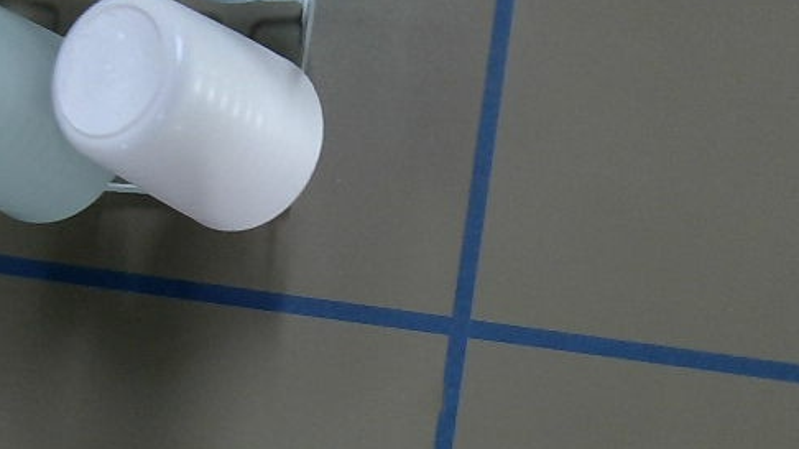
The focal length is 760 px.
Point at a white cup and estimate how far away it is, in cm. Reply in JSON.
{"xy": [189, 112], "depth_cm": 24.2}
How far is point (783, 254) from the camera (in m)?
0.41
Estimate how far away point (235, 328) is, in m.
0.40
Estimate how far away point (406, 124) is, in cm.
40.4
